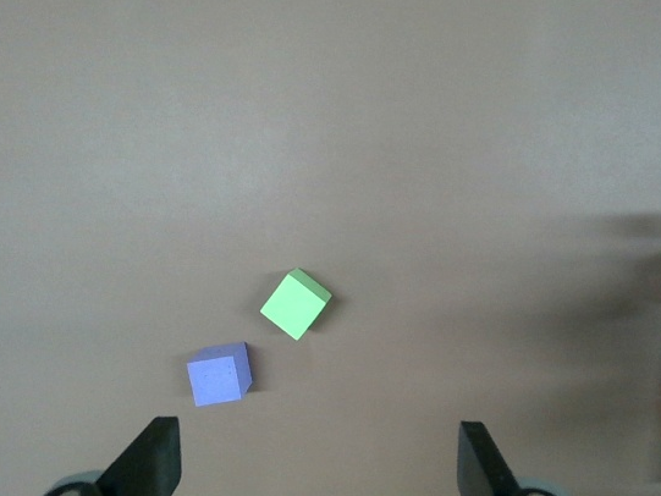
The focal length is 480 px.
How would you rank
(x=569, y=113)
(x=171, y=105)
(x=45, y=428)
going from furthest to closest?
(x=45, y=428) > (x=171, y=105) > (x=569, y=113)

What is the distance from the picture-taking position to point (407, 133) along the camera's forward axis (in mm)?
609

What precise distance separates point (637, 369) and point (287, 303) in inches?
18.96

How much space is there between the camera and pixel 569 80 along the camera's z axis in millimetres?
586

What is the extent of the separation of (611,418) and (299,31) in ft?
2.184

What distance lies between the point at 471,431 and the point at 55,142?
0.681 m

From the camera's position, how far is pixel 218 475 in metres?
0.684

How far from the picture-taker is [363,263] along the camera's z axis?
632mm

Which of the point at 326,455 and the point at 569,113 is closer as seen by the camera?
the point at 569,113

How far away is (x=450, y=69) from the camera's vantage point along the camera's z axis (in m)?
0.597

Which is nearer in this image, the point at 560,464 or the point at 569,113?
the point at 569,113

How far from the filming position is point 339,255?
63.3 cm

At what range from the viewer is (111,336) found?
0.672m

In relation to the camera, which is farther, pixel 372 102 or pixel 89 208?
pixel 89 208

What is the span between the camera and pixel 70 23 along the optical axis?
0.629m

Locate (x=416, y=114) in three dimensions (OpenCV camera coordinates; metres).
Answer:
(0.110, -0.170, 0.606)

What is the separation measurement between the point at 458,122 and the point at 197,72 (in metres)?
0.341

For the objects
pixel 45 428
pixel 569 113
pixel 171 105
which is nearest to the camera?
pixel 569 113

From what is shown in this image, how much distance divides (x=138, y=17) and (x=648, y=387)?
2.740 ft

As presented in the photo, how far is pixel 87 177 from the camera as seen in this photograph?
0.649m

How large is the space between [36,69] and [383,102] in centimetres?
45.5

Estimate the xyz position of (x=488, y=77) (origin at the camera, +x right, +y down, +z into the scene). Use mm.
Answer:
(199, -214, 594)

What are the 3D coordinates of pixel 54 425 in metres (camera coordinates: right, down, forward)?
(-0.404, 0.260, 0.694)
